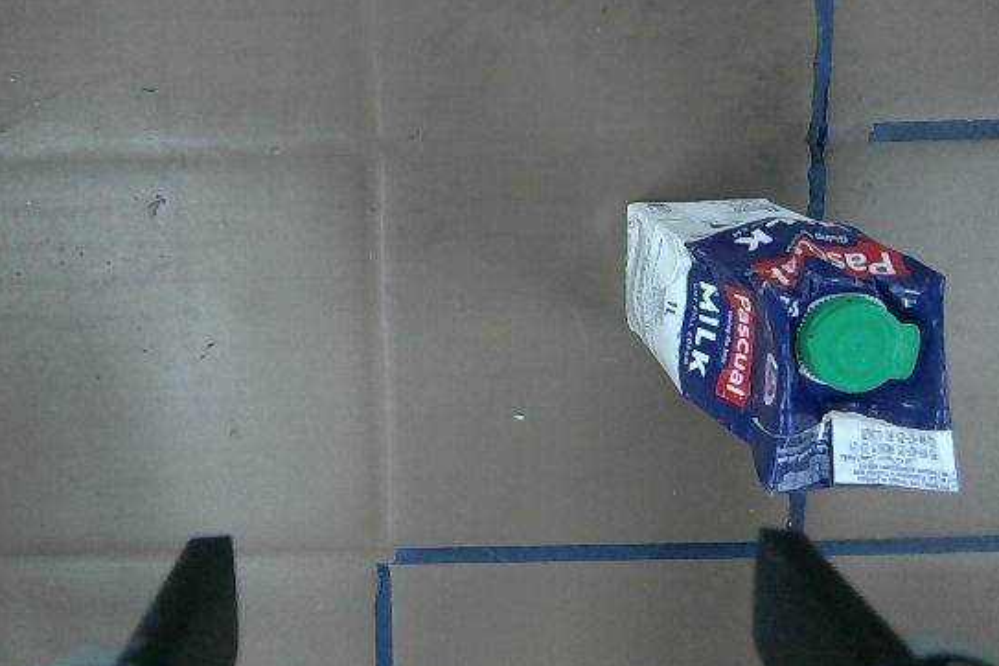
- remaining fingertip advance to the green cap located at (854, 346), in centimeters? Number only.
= 11.7
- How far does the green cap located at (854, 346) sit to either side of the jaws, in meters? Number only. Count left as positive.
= -0.124
